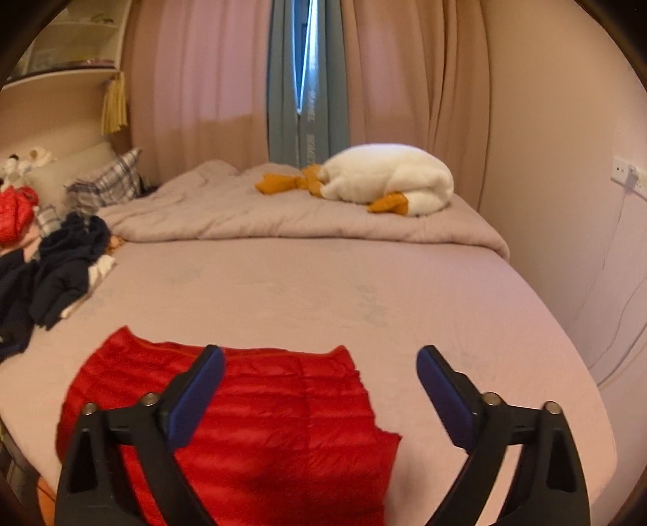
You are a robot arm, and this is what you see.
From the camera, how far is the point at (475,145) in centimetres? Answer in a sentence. The camera is 111.2 centimeters from the point at (475,145).
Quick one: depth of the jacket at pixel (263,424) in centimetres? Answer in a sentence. The depth is 20.4 centimeters.
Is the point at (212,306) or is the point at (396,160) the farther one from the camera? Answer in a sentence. The point at (396,160) is the farther one.
